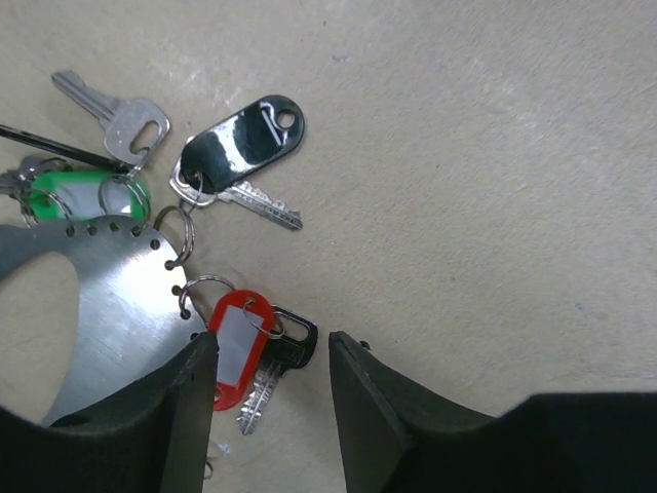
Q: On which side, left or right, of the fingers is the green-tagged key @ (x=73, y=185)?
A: It's left for the green-tagged key @ (x=73, y=185).
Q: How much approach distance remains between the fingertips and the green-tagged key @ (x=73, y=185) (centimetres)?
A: Something like 5.5 centimetres.
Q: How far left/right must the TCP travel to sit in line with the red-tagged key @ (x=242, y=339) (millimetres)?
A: Close to 12 millimetres left.
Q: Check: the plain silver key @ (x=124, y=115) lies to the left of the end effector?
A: yes
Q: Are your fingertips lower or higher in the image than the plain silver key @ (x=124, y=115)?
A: In the image, the fingertips appear lower than the plain silver key @ (x=124, y=115).
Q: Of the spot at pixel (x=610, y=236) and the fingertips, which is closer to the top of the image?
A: The spot at pixel (x=610, y=236) is nearer the top of the image than the fingertips.
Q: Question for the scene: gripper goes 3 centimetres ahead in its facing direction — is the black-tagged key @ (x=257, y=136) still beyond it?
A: yes
